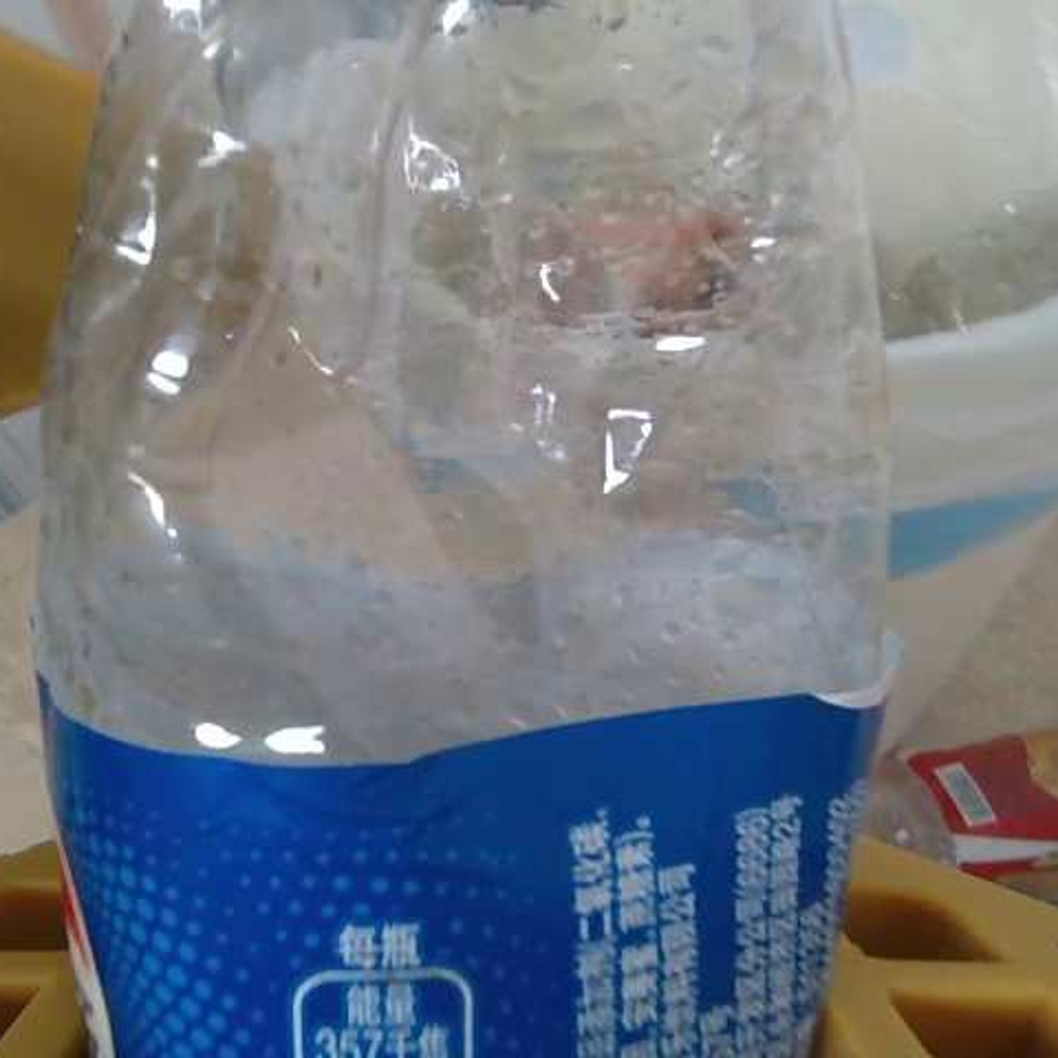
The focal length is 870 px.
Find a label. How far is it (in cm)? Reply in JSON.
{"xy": [239, 869], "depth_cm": 4.3}
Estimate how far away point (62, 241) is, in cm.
10.6
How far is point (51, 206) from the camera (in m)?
0.105
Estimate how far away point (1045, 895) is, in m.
0.337
